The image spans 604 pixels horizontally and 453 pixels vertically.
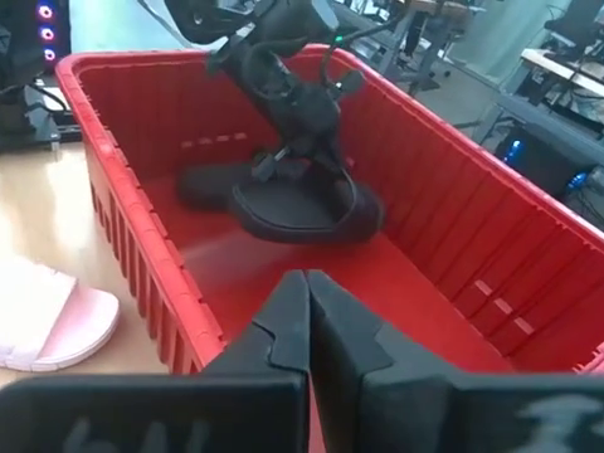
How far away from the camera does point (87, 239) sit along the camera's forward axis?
1.725ft

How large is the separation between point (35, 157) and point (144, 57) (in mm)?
260

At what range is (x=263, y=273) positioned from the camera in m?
0.565

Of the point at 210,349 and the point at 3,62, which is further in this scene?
the point at 3,62

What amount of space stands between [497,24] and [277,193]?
465.9 centimetres

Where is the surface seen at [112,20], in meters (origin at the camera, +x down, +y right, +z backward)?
(-1.798, -1.655, -3.432)

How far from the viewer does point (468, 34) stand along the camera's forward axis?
4419 mm

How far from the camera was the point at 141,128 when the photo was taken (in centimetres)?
56.2

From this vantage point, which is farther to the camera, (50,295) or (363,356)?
(50,295)

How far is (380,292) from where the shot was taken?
1.986ft

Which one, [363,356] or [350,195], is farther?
[350,195]

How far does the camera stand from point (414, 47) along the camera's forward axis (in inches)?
142.79

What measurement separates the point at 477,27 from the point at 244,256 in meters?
4.706

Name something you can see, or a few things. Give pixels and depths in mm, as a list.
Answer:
- bin floor (303,258): 609 mm

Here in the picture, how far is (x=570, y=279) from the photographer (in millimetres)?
498

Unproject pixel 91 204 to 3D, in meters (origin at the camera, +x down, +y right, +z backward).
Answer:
(-0.032, -0.307, -0.573)

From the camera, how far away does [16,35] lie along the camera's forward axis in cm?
51.1

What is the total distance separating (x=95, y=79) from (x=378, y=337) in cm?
52.7
